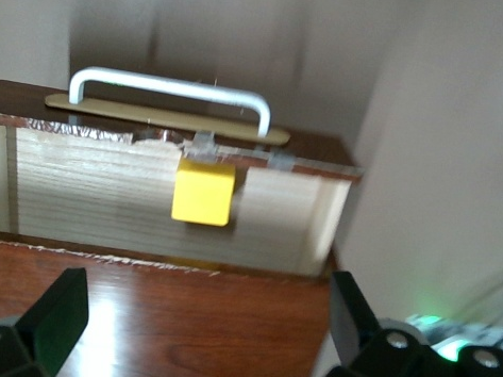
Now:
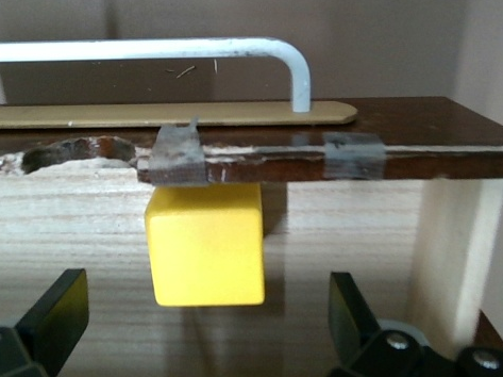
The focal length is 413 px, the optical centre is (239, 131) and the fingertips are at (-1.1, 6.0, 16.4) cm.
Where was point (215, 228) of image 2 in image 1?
[211, 184]
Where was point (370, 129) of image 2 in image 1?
[293, 148]
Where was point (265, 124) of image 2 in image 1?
[244, 139]
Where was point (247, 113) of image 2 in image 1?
[236, 131]
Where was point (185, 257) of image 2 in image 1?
[192, 196]
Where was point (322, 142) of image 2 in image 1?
[269, 151]
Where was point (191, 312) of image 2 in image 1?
[181, 231]
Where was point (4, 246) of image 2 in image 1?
[78, 175]
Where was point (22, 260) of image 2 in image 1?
[87, 185]
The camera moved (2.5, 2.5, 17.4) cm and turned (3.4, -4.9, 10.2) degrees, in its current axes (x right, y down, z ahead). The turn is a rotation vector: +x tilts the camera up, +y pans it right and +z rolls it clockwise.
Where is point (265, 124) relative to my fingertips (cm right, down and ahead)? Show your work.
Match in image 1: (244, 139)
Lens distortion: small
With the camera's turn undone = (244, 139) rotated by (-3.4, 4.9, -10.2) degrees = (283, 159)
Disparity in y = 159 − 124 = 35 px
Pixels from centre = 159 − 131 = 28 px
Depth = (focal length × move down − pixels from centre × move ahead) ÷ disparity = (413 × 2.5 − 28 × 17.4) ÷ 35 = (1032.5 − 487.2) ÷ 35 = 545.3 ÷ 35 = 15.6 cm
Right of the camera = (x − centre x) × depth ÷ focal length = (265 − 239) × 15.6 ÷ 413 = 1.0 cm
Down from the camera = (y − centre y) × depth ÷ focal length = (124 − 131) × 15.6 ÷ 413 = -0.3 cm
Offset = (right, down, depth) − fingertips = (1.0, -0.3, 15.6) − (-1.1, 6.0, 16.4) = (2.1, -6.3, -0.8) cm
Is that point where the fingertips would close? no
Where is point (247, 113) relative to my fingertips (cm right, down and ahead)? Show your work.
Match in image 1: (236, 131)
Lens distortion: small
With the camera's turn undone = (236, 131) rotated by (-3.4, 4.9, -10.2) degrees = (273, 153)
Disparity in y = 153 − 113 = 40 px
Pixels from centre = 153 − 131 = 22 px
Depth = (focal length × move down − pixels from centre × move ahead) ÷ disparity = (413 × 2.5 − 22 × 17.4) ÷ 40 = (1032.5 − 382.8) ÷ 40 = 649.7 ÷ 40 = 16.2 cm
Right of the camera = (x − centre x) × depth ÷ focal length = (247 − 239) × 16.2 ÷ 413 = 0.3 cm
Down from the camera = (y − centre y) × depth ÷ focal length = (113 − 131) × 16.2 ÷ 413 = -0.7 cm
Offset = (right, down, depth) − fingertips = (0.3, -0.7, 16.2) − (-1.1, 6.0, 16.4) = (1.4, -6.7, -0.2) cm
Is that point where the fingertips would close? no
